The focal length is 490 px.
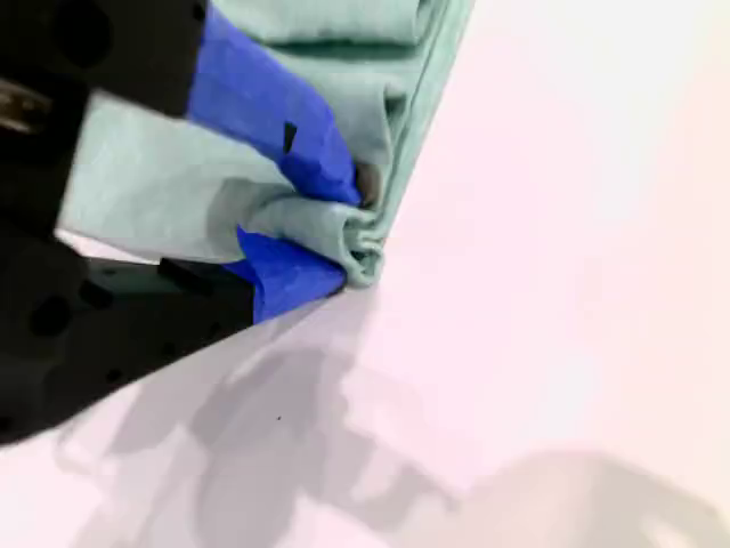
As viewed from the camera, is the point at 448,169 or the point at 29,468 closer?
the point at 448,169

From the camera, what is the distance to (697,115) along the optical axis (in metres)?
0.125

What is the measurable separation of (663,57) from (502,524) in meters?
0.135

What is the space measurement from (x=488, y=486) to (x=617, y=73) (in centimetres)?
12.3

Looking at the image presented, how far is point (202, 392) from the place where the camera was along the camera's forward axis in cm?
16.3

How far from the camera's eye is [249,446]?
150 millimetres

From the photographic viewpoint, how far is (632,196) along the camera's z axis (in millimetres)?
126

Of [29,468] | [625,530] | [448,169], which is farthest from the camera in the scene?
[29,468]

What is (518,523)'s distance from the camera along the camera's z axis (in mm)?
117

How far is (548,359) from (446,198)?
0.058 metres

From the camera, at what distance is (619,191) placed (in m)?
0.127

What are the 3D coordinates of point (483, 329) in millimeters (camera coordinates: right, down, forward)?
(25, 19, 132)

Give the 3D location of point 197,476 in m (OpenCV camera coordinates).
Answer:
(-0.059, 0.072, 0.155)

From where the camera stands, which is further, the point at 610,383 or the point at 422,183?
the point at 422,183

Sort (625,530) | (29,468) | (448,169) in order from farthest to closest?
1. (29,468)
2. (448,169)
3. (625,530)

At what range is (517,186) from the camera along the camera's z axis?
0.453 feet

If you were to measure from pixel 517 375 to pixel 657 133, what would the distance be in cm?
7.7

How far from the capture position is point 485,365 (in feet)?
0.423

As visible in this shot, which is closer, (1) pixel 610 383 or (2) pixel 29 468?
(1) pixel 610 383

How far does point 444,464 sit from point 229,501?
6.9 cm

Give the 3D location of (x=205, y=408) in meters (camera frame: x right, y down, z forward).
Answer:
(-0.060, 0.051, 0.160)

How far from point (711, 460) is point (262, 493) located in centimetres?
11.5

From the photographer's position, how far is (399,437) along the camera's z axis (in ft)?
0.439
